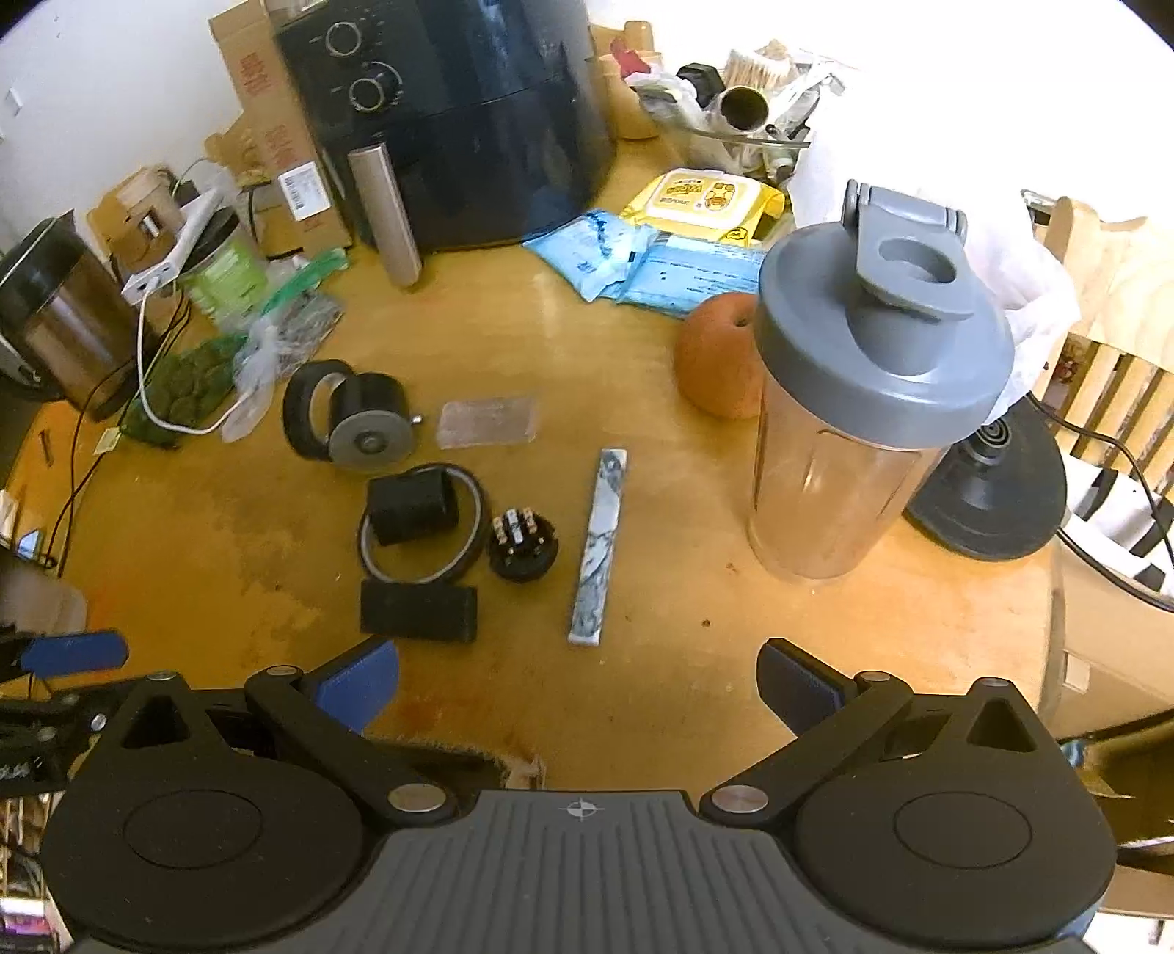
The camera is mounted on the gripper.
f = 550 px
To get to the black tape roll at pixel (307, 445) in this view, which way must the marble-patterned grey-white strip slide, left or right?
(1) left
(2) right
(1)
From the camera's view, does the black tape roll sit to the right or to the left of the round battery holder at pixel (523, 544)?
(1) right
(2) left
(2)
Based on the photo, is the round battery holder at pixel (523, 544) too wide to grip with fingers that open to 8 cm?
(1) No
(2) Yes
(1)
